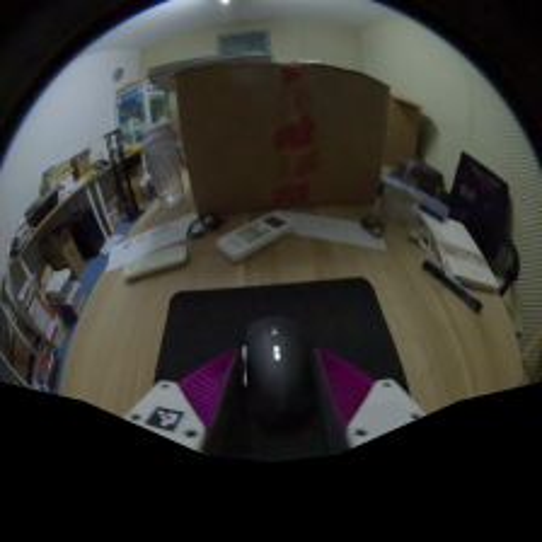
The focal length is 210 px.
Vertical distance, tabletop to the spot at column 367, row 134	17.4 centimetres
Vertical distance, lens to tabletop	20.2 centimetres
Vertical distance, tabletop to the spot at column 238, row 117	19.9 centimetres
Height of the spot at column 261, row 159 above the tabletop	11.4 centimetres
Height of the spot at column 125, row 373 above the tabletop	0.0 centimetres
